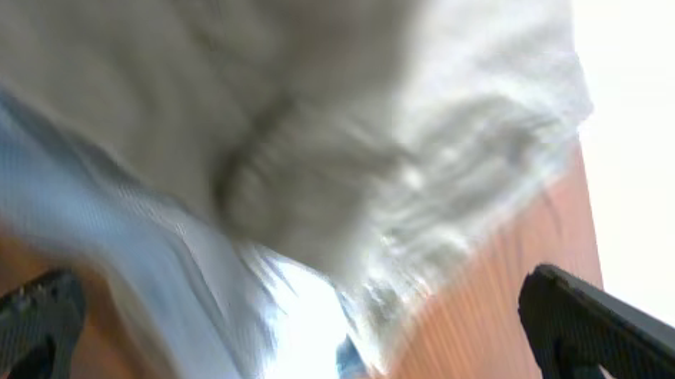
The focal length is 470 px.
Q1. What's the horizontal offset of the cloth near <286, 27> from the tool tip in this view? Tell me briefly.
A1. 0.5 cm left, roughly.

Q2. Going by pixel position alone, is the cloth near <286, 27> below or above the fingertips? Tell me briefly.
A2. The cloth near <286, 27> appears above the fingertips in the shot.

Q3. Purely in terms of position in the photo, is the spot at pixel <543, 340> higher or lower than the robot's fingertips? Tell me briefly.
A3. In the photo, the spot at pixel <543, 340> appears lower than the robot's fingertips.

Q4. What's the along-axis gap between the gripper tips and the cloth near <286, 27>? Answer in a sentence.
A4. It's 6.8 cm.

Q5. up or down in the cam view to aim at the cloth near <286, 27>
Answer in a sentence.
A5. That's a move up.

